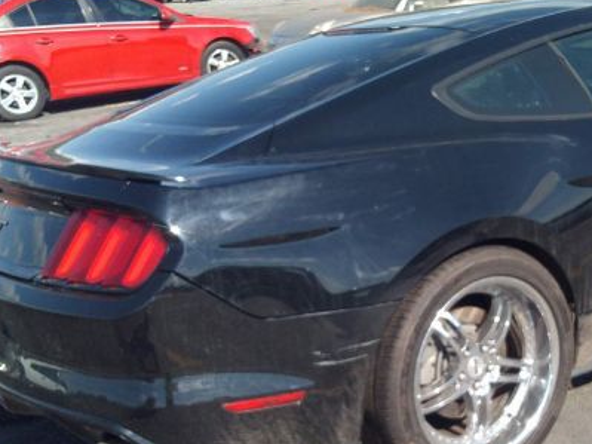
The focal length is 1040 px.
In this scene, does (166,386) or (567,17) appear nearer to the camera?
(166,386)

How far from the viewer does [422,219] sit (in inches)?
125

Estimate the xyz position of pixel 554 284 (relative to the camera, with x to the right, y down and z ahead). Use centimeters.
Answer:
(88, 21, 347)

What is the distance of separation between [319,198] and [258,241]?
233mm

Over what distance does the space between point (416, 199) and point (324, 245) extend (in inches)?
13.6

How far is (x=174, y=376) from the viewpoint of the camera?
2.98 metres

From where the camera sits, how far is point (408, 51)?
3750 millimetres

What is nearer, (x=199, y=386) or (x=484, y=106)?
(x=199, y=386)

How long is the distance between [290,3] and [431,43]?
39755 millimetres

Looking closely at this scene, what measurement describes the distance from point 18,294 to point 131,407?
1.81 ft

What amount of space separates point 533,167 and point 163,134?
1.25 m

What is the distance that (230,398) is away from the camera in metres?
3.01

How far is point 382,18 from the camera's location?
4.73 meters

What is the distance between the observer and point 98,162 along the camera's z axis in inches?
132

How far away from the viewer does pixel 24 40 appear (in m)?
13.5

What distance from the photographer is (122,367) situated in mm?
3015

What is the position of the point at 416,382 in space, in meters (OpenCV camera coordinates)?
(0.37, 0.50, 3.19)

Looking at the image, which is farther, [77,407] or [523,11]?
[523,11]

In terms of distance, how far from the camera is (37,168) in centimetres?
344

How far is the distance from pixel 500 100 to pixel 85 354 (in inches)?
63.7

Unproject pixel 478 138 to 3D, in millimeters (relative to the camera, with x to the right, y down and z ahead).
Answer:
(605, -277, 3429)
